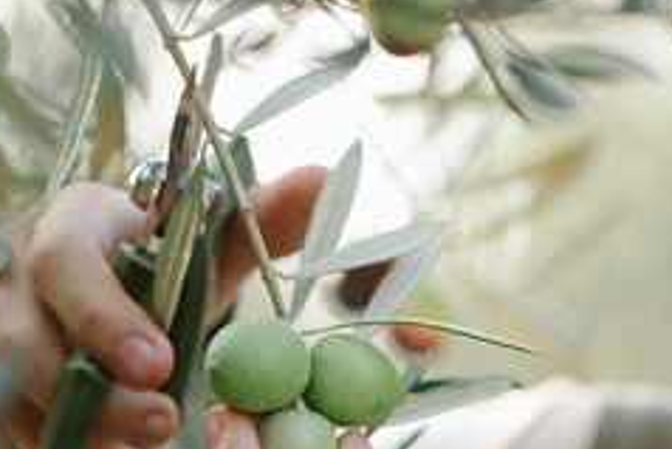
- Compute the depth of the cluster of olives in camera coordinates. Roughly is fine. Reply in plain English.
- Close to 72 cm.
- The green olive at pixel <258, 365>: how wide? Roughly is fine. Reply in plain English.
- roughly 2 cm
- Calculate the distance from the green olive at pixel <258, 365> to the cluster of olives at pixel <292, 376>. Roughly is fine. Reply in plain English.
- The distance is about 1 cm.
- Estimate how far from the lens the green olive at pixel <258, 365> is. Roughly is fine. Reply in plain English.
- Around 72 cm.
